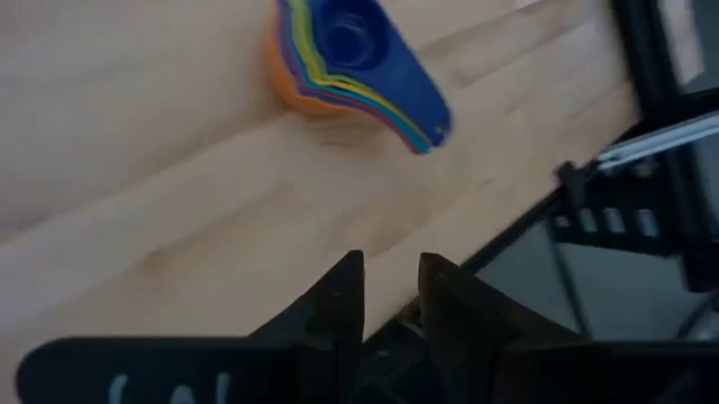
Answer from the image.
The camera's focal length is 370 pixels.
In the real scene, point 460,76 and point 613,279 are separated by 183.0 centimetres, point to point.
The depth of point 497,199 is 37.2 centimetres.
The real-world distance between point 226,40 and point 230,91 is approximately 3.5 centimetres.
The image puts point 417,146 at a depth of 26.4 centimetres.
